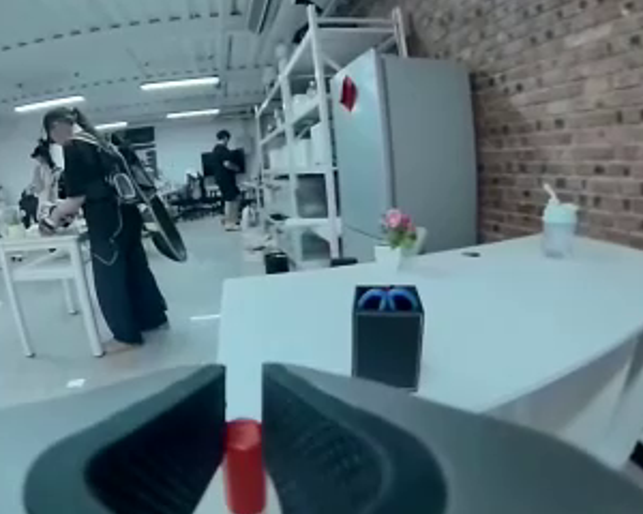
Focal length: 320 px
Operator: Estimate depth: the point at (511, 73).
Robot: about 1.29 metres
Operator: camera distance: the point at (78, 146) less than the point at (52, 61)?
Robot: yep
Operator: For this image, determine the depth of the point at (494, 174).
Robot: about 1.56 metres
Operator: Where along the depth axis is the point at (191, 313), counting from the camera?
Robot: about 2.36 metres
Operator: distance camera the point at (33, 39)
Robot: about 2.15 metres
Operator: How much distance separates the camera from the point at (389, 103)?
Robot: about 1.33 metres
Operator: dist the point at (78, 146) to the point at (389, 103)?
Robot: about 1.65 metres
